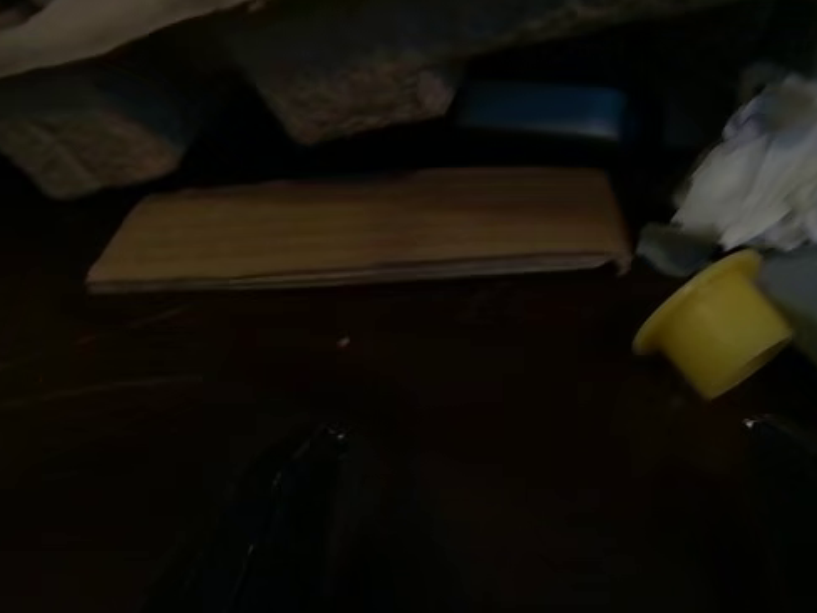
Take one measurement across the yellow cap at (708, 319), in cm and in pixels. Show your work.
Actual size: about 2.4 cm
Endpoints: (682, 287), (754, 373)
Size in the image = sqrt((754 - 682)^2 + (373 - 287)^2) = 112 px
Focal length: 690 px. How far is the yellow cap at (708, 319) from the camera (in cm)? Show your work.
Distance from the camera = focal length * actual size / size in the image = 690 * 2.4 / 112 = 14.8 cm
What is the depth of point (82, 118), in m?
0.206
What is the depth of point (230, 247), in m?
0.201
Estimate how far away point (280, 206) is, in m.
0.213
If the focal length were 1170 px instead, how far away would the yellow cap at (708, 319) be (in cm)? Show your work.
Distance from the camera = focal length * actual size / size in the image = 1170 * 2.4 / 112 = 25.1 cm
